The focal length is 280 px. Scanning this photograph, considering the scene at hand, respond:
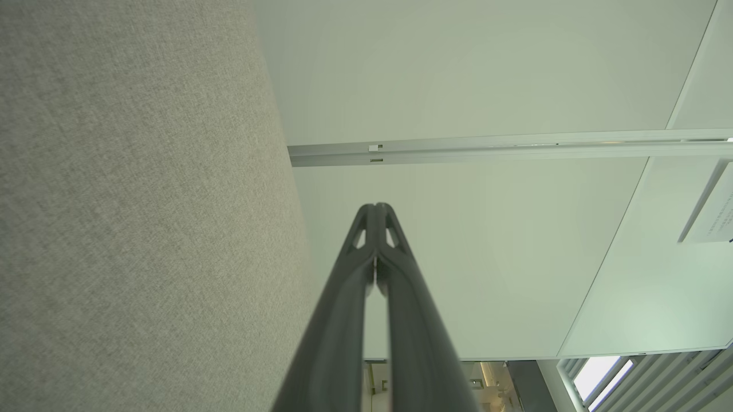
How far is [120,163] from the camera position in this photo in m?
0.15

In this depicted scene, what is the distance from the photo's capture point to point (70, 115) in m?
0.12

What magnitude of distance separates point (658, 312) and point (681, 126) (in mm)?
715

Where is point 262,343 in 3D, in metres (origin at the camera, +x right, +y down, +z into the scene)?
(-0.116, 0.162, 0.297)

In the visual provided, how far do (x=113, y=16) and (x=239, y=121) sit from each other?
0.428ft

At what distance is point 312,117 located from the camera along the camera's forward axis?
69.0 centimetres

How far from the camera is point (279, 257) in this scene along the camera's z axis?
351 millimetres

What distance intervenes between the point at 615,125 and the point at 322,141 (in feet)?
2.30

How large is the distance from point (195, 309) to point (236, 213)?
3.49 inches

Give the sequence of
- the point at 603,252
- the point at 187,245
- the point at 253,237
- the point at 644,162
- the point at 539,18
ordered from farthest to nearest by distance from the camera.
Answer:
the point at 603,252, the point at 644,162, the point at 539,18, the point at 253,237, the point at 187,245

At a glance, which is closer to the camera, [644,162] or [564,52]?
[564,52]

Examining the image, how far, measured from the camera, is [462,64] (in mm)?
597

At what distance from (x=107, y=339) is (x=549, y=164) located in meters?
0.83

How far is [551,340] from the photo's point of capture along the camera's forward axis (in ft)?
3.38

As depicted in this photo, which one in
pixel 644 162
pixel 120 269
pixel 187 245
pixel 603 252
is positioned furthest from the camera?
pixel 603 252

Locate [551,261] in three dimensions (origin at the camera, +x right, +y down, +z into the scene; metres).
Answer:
(0.568, 0.211, 0.854)

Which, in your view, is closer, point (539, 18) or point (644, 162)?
point (539, 18)

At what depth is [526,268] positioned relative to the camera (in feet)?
2.87

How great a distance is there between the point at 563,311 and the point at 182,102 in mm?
1214

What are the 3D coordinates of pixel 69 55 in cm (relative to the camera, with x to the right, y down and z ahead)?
(-14.1, -6.5, 12.2)

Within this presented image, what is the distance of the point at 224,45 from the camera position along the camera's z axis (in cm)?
24.9

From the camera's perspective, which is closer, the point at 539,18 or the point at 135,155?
the point at 135,155

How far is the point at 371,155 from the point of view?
73.4cm
